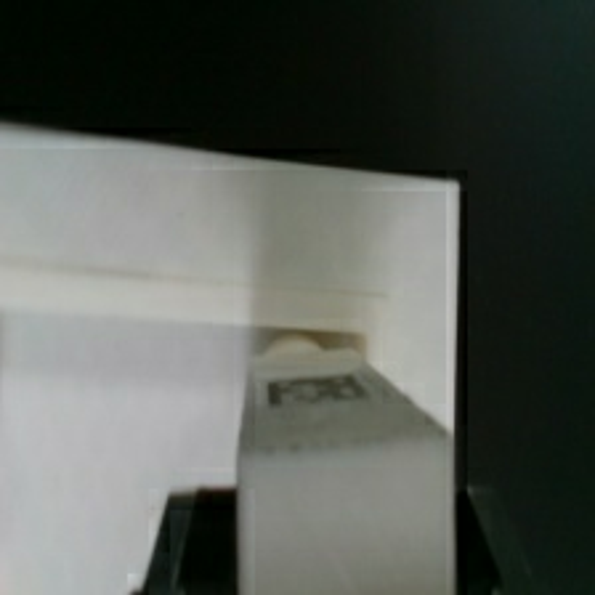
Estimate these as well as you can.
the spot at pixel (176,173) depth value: 119 millimetres
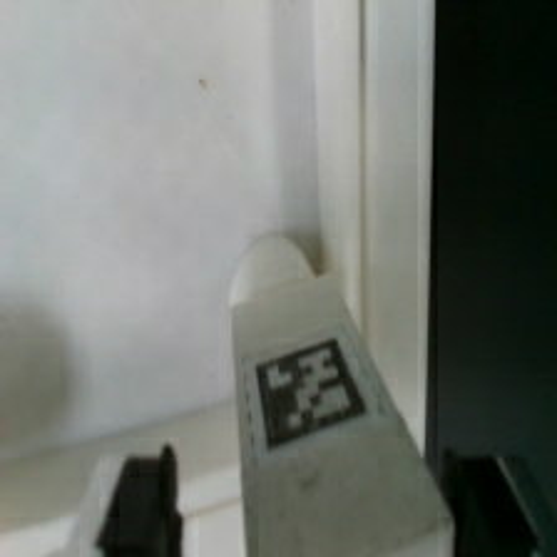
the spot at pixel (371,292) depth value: 122 millimetres
